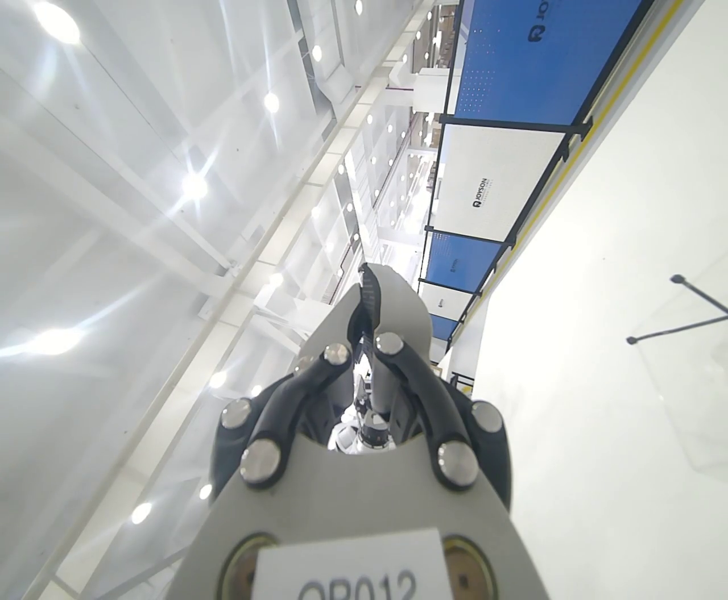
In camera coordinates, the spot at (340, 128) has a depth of 9162 mm.
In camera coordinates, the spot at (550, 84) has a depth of 1832 mm.
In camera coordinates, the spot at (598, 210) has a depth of 358 mm.
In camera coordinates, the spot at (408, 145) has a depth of 10225 mm.
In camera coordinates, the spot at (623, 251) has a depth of 282 mm.
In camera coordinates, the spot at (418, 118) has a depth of 10410 mm.
